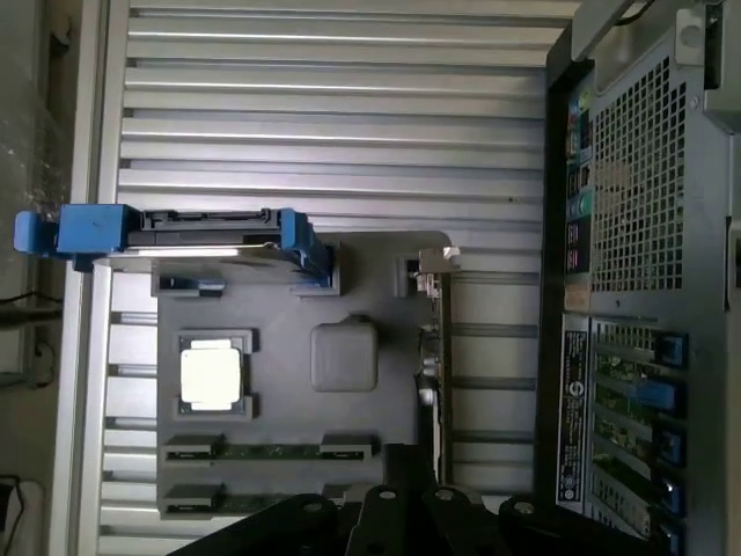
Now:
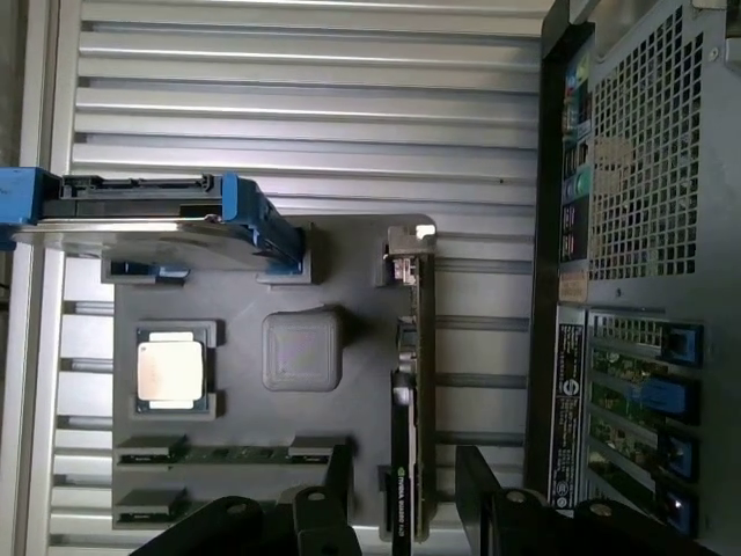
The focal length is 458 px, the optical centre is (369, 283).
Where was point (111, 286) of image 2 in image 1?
[155, 298]
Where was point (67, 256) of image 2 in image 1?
[114, 271]
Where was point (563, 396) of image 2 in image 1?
[569, 397]
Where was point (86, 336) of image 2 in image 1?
[130, 344]
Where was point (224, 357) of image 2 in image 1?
[258, 363]
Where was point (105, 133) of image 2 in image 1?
[148, 159]
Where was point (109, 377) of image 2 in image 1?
[153, 381]
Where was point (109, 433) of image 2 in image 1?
[153, 433]
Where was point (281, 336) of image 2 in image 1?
[329, 346]
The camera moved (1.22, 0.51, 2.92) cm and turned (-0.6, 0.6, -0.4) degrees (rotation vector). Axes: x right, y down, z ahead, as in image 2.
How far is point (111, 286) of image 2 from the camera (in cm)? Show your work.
In image 1: (155, 298)
Lens distortion: small
Corrected for the turn = (155, 298) rotated by (0.6, -0.6, 0.4) degrees = (149, 292)
Shift in x = 149 − 111 = 38 px
Pixels from centre = 149 − 369 = -220 px
Depth = (focal length × move right − pixels from centre × move ahead) ÷ shift = (458 × 1.22 − (-220) × 2.92) ÷ 38 = (558.76 − (-642.4)) ÷ 38 = 1201.16 ÷ 38 = 31.6 cm
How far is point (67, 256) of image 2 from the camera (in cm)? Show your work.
In image 1: (114, 271)
Lens distortion: small
Corrected for the turn = (114, 271) rotated by (0.6, -0.6, 0.4) degrees = (108, 264)
Shift in x = 108 − 67 = 41 px
Pixels from centre = 108 − 369 = -261 px
Depth = (focal length × move right − pixels from centre × move ahead) ÷ shift = (458 × 1.22 − (-261) × 2.92) ÷ 41 = (558.76 − (-762.12)) ÷ 41 = 1320.88 ÷ 41 = 32.2 cm
